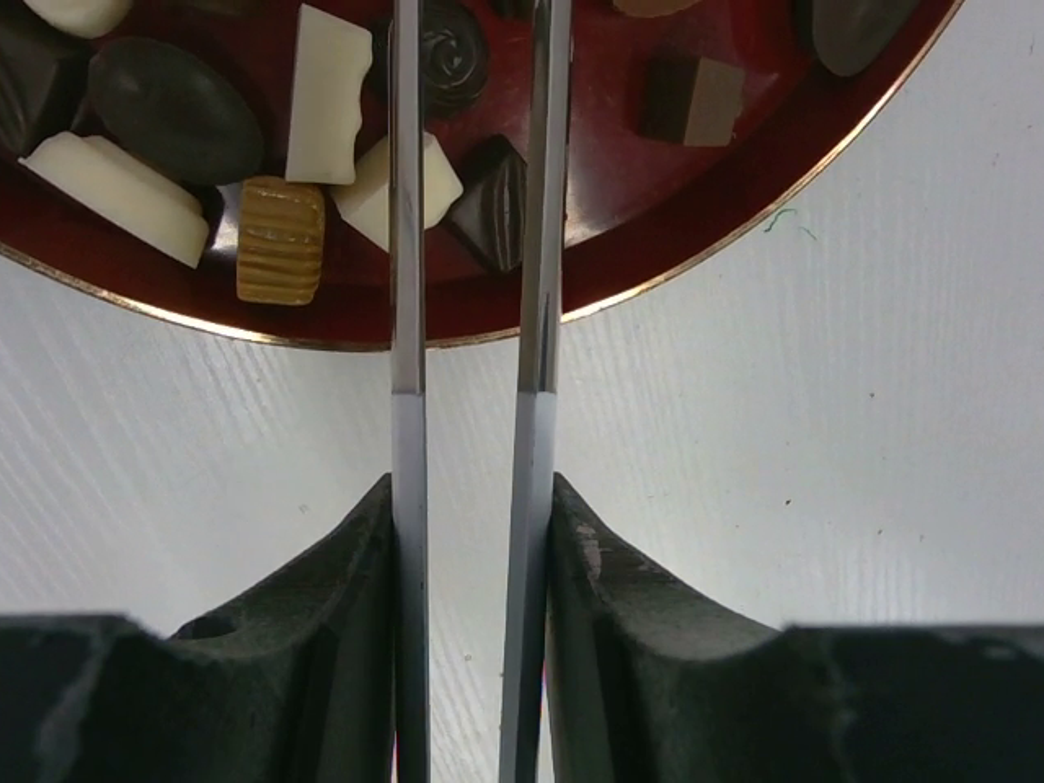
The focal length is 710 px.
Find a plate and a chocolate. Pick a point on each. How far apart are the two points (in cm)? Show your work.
Plate: at (666, 199), depth ≈ 19.2 cm
Chocolate: at (167, 105), depth ≈ 14.8 cm
Gap in the image plane ≈ 11.7 cm
Depth gap = 19.2 - 14.8 = 4.4 cm
Distance = √(gap in the image plane² + depth gap²) = √(11.7² + 4.4²) = 12.5 cm
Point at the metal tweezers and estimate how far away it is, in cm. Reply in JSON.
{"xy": [540, 300], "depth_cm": 11.7}
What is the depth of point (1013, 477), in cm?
27.0
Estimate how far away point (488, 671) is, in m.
0.26
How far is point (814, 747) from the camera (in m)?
0.03
